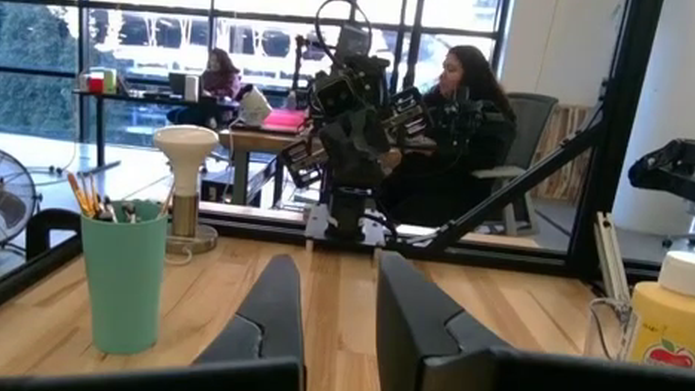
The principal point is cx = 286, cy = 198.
Locate the teal cup in 3D relative to the camera. Output x, y, z in meters, where the axes are x right, y down, z forward. (-0.138, 0.041, 0.417)
where is the yellow bottle relative to the camera? answer as x, y, z in meters, using x right, y down, z forward. (0.254, 0.079, 0.309)
